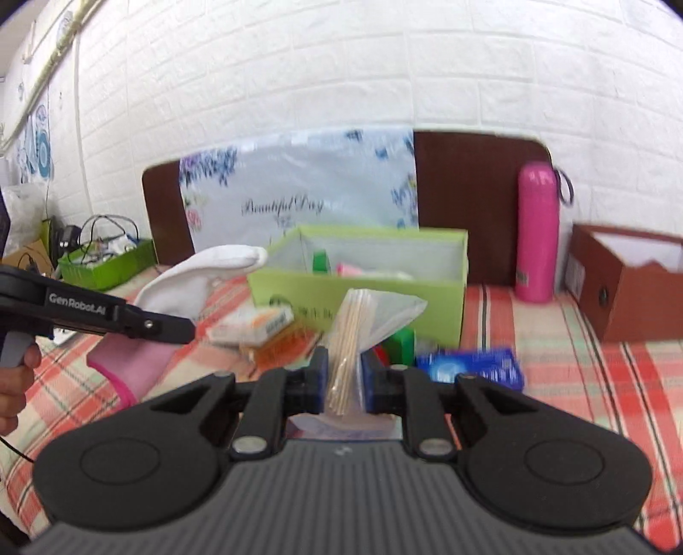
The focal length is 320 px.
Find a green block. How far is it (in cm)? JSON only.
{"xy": [401, 342], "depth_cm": 30.2}
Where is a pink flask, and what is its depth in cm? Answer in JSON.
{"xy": [538, 235], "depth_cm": 37.9}
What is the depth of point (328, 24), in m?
0.411
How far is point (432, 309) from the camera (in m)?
0.338
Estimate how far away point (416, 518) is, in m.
0.038
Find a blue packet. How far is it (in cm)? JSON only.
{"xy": [470, 363], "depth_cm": 30.8}
